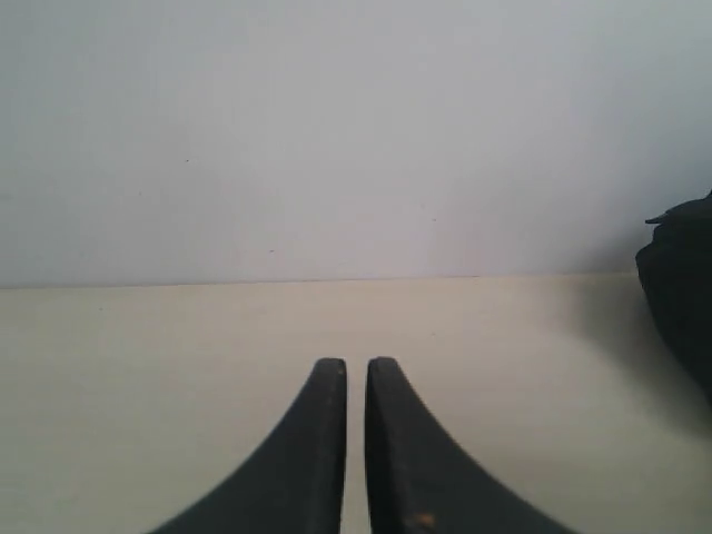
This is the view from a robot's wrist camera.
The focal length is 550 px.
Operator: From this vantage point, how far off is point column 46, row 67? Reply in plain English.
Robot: From the viewpoint of this photo, point column 46, row 67 is 59.8 centimetres away.
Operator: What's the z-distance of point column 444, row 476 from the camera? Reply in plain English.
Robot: The range from the camera to point column 444, row 476 is 7.3 centimetres.
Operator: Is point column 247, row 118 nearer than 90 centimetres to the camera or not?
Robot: Yes.
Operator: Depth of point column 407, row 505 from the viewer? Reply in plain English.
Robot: Looking through the camera, point column 407, row 505 is about 6.6 centimetres away.
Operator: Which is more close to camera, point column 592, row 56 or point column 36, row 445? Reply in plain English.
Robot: Comparing point column 592, row 56 with point column 36, row 445, the nearer to the camera is point column 36, row 445.
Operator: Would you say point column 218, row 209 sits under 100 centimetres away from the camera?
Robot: Yes.
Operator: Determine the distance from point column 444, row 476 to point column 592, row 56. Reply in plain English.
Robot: The real-world distance between point column 444, row 476 and point column 592, row 56 is approximately 63.0 centimetres.
